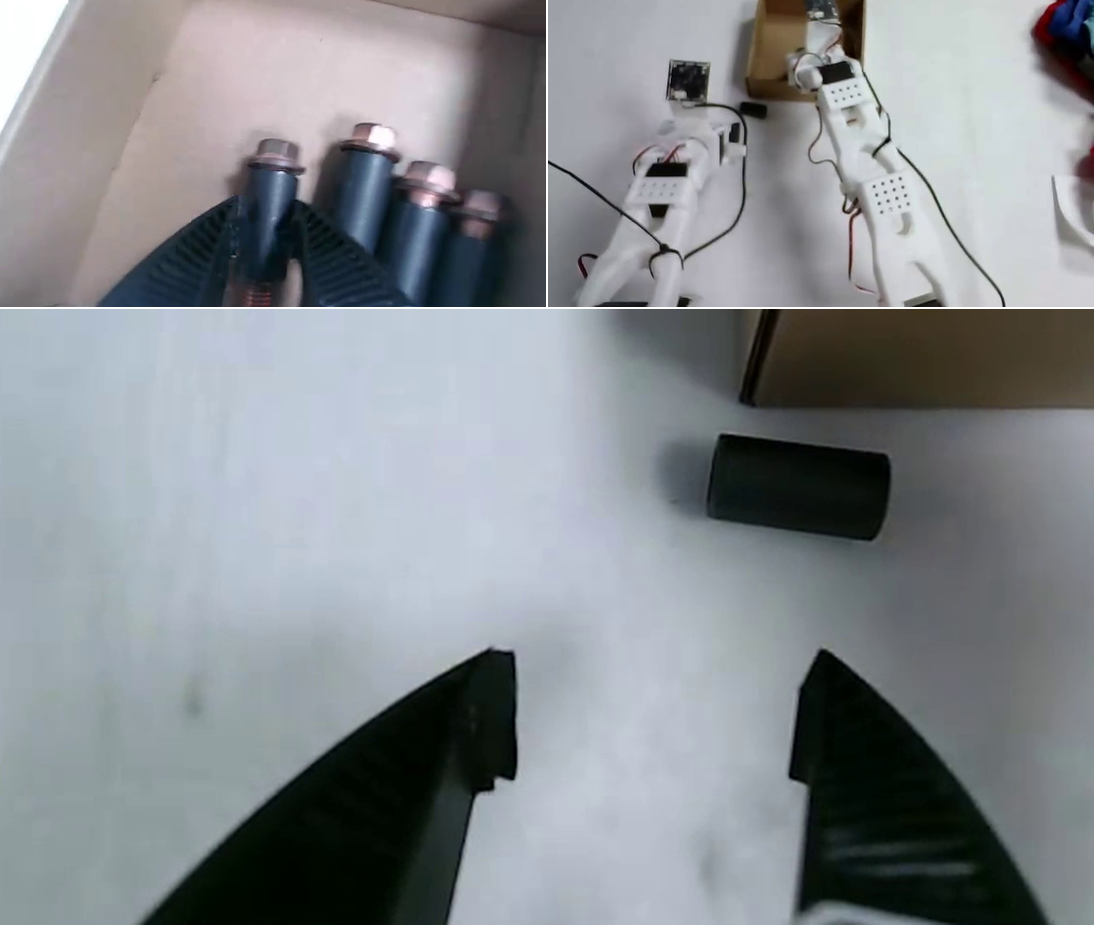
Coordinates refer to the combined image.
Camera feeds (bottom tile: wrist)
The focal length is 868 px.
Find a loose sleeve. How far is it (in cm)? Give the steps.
Pixel: (800, 485)
Edges: (708, 476), (888, 499)
Span in the image = sqrt((888 - 708)^2 + (499 - 476)^2) = 181 px
Physical span: about 3.6 cm
Distance from the camera = focal length * physical span / span in the image = 868 * 3.6 / 181 = 17.3 cm
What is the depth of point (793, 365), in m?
0.182
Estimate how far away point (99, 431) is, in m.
0.204
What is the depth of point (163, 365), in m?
0.209
